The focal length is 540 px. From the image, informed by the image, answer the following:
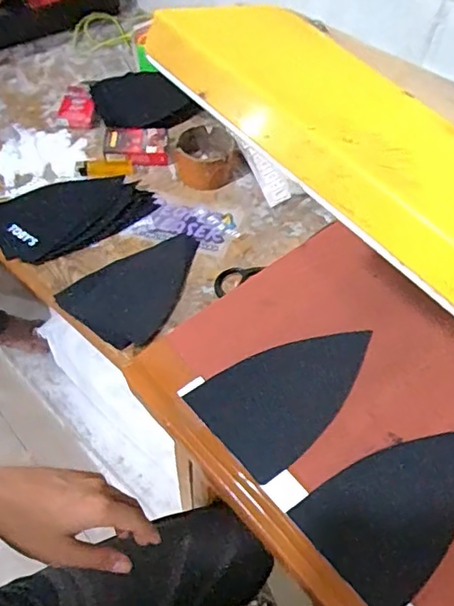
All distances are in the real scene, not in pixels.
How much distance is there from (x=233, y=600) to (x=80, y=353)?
85.0 cm

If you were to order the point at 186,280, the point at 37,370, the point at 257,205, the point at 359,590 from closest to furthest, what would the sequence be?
the point at 359,590 → the point at 186,280 → the point at 257,205 → the point at 37,370

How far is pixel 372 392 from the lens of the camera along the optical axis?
1.495ft

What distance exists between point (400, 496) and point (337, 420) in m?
0.078

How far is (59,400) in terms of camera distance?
141.0cm

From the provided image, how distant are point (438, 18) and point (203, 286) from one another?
0.439 meters

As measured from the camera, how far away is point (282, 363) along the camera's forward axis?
478 mm

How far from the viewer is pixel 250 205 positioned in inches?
31.88

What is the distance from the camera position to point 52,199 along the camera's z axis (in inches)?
32.80

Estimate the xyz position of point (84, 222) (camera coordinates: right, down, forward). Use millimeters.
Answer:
(-200, -110, 799)

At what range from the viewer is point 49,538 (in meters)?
0.415

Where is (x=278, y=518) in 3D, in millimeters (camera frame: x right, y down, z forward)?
(38, 161, 389)

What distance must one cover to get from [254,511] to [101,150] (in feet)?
2.152

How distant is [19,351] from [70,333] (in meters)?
0.242

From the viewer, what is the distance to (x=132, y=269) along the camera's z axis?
74.3 centimetres

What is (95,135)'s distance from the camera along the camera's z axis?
0.913 m

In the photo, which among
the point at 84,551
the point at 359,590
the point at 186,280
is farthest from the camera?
the point at 186,280

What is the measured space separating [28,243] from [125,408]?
61.5cm

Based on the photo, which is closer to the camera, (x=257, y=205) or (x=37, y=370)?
(x=257, y=205)

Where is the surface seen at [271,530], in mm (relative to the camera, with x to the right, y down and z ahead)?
(34, 171, 390)

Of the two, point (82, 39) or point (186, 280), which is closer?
point (186, 280)

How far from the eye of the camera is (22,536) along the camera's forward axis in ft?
1.360

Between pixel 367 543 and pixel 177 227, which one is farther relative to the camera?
pixel 177 227
